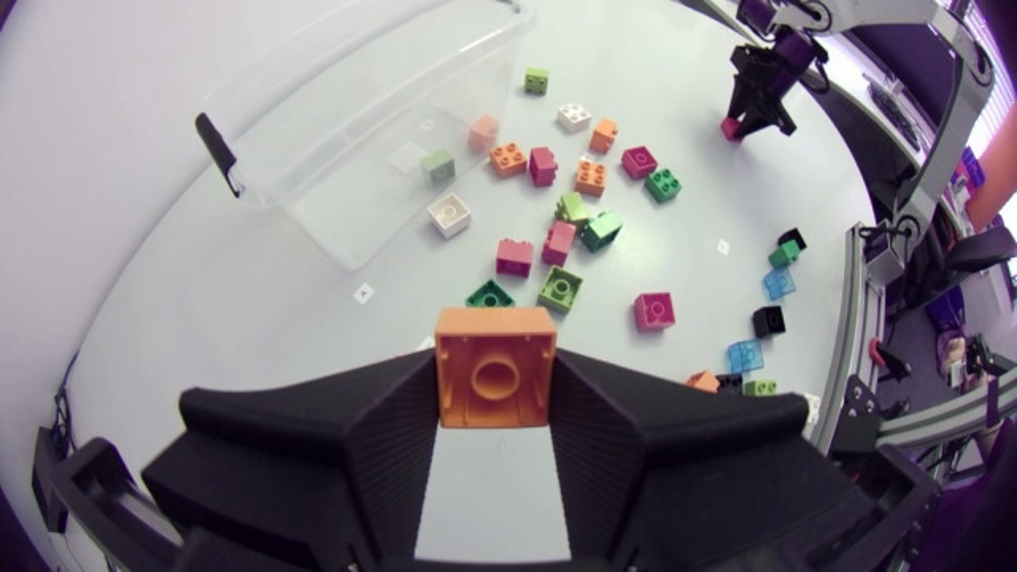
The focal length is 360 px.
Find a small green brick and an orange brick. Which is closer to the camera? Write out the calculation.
Small green brick: at (601, 229), depth: about 33.0 cm
Orange brick: at (493, 340), depth: about 9.8 cm
Compare the depths: 9.8 < 33.0
Closer: orange brick
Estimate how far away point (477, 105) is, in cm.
31.2
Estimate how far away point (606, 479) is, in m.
0.050
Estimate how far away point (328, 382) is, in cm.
6.2
